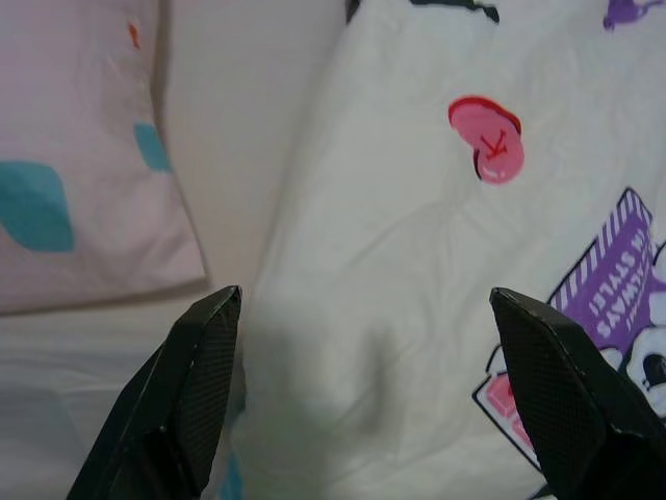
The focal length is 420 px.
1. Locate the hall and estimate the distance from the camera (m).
Not in view
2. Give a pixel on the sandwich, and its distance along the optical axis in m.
Not in view
